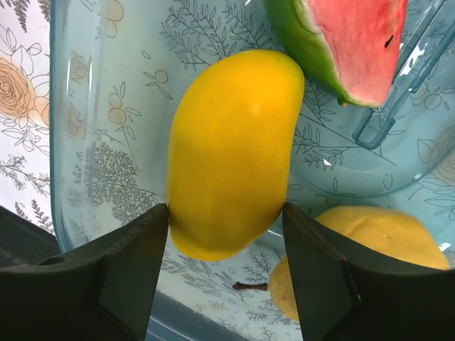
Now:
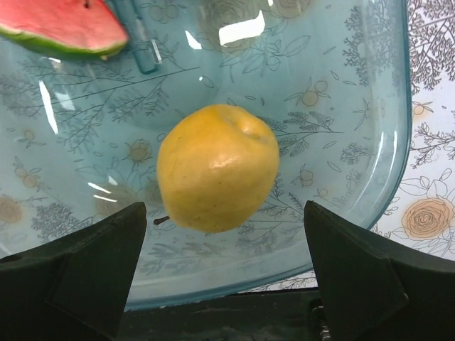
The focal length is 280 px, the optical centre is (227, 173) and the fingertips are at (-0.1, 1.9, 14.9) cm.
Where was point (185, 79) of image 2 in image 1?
[372, 164]
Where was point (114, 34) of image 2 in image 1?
[379, 94]
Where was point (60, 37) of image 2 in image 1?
[342, 65]
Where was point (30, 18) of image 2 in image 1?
[338, 22]
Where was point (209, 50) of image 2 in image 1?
[421, 160]
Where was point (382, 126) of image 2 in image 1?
out of view
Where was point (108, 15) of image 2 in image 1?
[392, 70]
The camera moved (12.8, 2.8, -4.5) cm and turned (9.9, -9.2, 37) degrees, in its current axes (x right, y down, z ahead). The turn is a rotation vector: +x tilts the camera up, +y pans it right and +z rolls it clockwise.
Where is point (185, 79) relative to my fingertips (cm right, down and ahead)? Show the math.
Same point in image 1: (372, 164)
Lens distortion: small
With the camera's turn undone = (372, 164) rotated by (-9.9, 9.2, -37) degrees = (405, 103)
Parallax in x = 405 - 185 = 220 px
Pixels from centre = 405 - 227 = 178 px
Depth = (focal length × move right - pixels from centre × move ahead) / parallax = (280 × 12.8 - 178 × (-4.5)) / 220 = (3584 - (-801)) / 220 = 4385 / 220 = 19.9 cm
Right of the camera = (x - centre x) × depth / focal length = (185 - 227) × 19.9 / 280 = -3.0 cm
Down from the camera = (y - centre y) × depth / focal length = (79 - 173) × 19.9 / 280 = -6.7 cm
Offset = (right, down, depth) - fingertips = (-3.0, -6.7, 19.9) - (-0.1, 1.9, 14.9) = (-2.9, -8.6, 5.0) cm
Between the fingers? no
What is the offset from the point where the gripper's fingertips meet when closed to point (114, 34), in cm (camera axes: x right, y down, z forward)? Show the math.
Same point in image 1: (379, 94)
Lens distortion: small
With the camera's turn undone = (379, 94) rotated by (-9.9, 9.2, -37) degrees = (360, 47)
Parallax in x = 360 - 114 = 246 px
Pixels from centre = 360 - 227 = 133 px
Depth = (focal length × move right - pixels from centre × move ahead) / parallax = (280 × 12.8 - 133 × (-4.5)) / 246 = (3584 - (-598.5)) / 246 = 4182.5 / 246 = 17.0 cm
Right of the camera ≈ -7.0 cm
Down from the camera ≈ -8.6 cm
Offset = (right, down, depth) - fingertips = (-7.0, -8.6, 17.0) - (-0.1, 1.9, 14.9) = (-6.9, -10.5, 2.1) cm
Between the fingers? no
